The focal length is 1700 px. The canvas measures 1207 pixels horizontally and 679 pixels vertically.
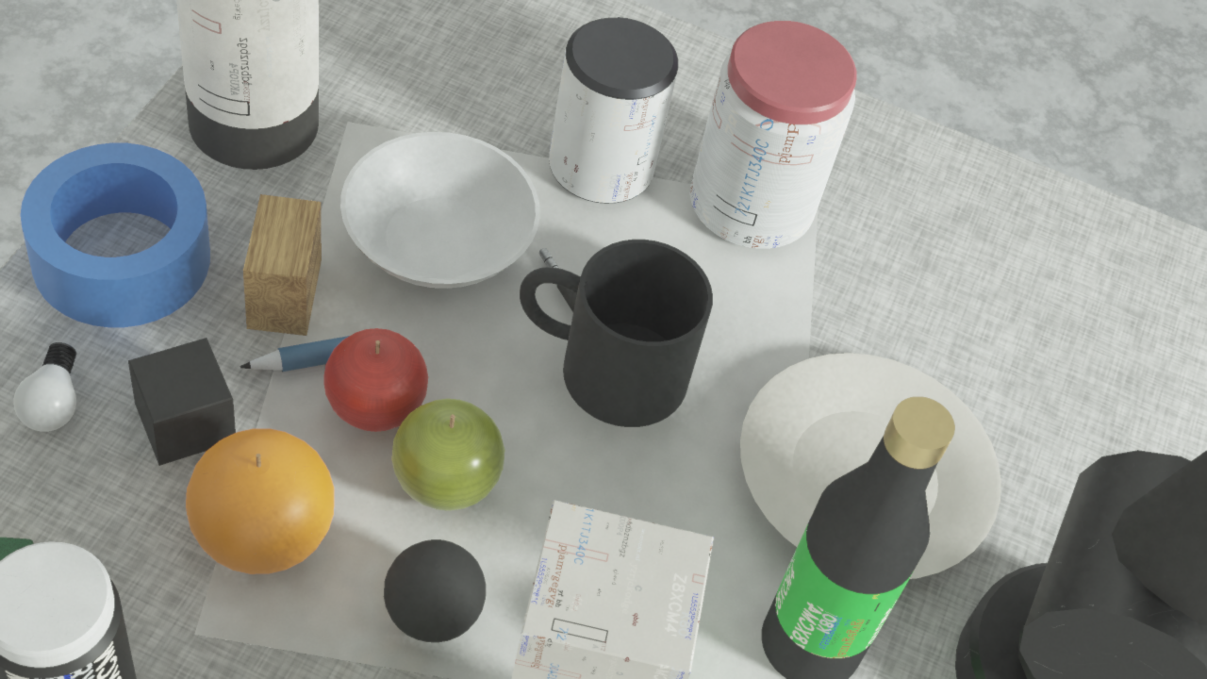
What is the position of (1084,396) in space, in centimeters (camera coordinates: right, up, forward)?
(31.8, -3.8, 111.9)

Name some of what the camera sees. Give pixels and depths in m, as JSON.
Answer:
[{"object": "ball", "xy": [435, 590], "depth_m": 0.912}, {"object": "can", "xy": [612, 108], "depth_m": 1.084}]

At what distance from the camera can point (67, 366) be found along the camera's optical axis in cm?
100.4

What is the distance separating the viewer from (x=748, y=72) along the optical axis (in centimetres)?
106.0

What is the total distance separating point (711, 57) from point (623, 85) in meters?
0.203

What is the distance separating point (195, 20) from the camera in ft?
3.424

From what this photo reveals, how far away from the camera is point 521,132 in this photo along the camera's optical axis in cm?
119.2

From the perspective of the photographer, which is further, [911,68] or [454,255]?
[911,68]

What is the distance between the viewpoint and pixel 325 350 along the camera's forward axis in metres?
1.043

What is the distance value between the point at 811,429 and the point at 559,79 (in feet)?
1.097

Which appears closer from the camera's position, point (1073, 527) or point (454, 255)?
point (1073, 527)

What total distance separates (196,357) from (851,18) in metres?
1.735

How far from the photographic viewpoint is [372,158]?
1.113 meters

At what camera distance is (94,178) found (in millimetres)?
1070

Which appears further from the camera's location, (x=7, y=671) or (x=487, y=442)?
(x=487, y=442)

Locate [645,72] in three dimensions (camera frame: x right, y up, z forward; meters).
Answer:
(0.027, 0.171, 1.087)

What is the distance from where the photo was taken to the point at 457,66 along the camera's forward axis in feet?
4.010

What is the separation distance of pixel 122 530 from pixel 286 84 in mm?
306
